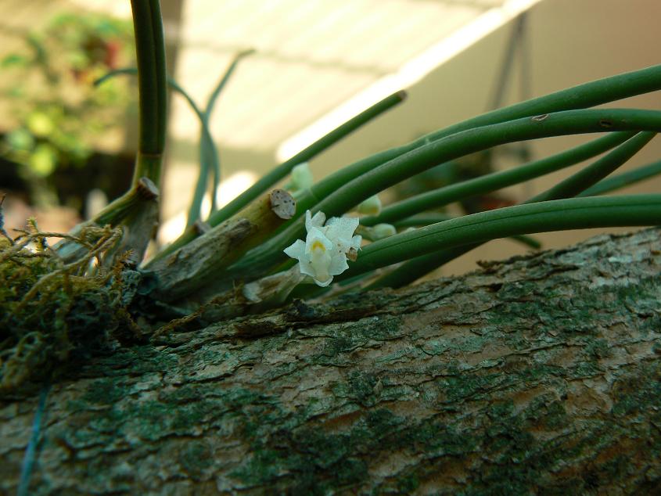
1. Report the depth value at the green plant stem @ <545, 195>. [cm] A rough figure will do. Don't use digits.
Thirteen centimetres.
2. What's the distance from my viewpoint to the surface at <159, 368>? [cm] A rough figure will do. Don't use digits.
Eleven centimetres.
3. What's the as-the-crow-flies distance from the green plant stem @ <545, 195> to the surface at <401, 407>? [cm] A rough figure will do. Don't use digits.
Four centimetres.
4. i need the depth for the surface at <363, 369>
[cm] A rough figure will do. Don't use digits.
Eleven centimetres.
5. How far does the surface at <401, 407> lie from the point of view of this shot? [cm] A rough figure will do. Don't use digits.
Ten centimetres.
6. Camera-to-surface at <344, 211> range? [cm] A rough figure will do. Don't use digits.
Twelve centimetres.
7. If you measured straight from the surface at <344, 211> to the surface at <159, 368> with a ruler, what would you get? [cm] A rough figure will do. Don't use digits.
Three centimetres.
